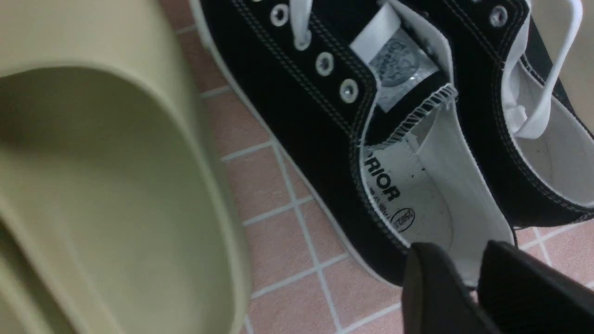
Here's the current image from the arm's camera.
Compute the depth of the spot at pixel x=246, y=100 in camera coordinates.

The depth is 0.244 meters.

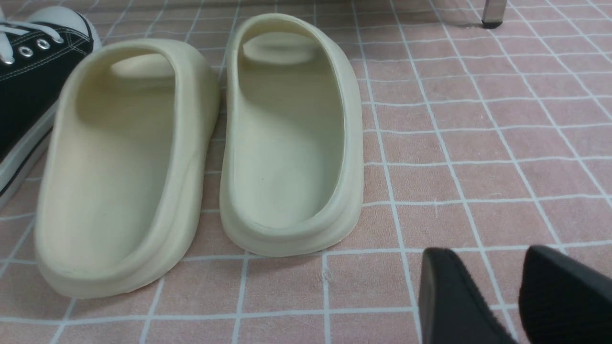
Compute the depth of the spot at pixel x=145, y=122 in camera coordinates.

The depth is 0.371 meters.

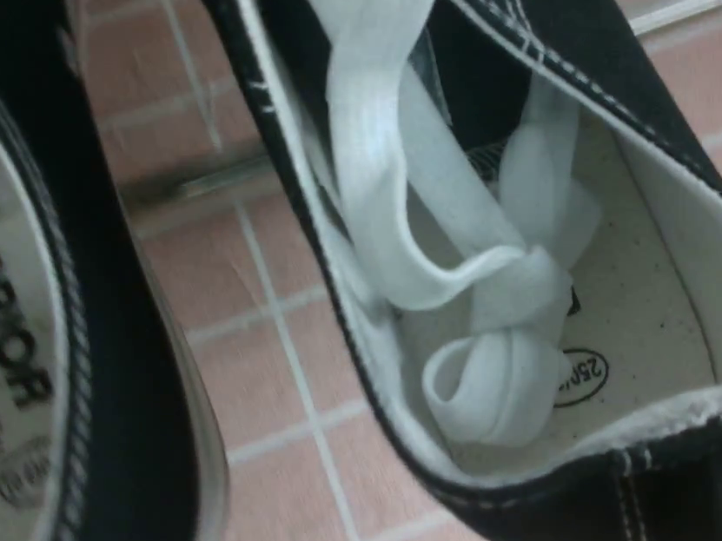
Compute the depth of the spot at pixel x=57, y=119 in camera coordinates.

The depth is 0.124 meters.

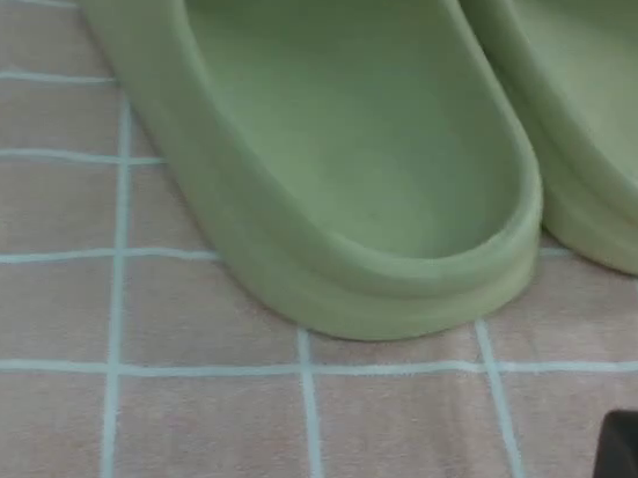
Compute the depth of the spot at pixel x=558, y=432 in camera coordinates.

The depth is 0.257 meters.

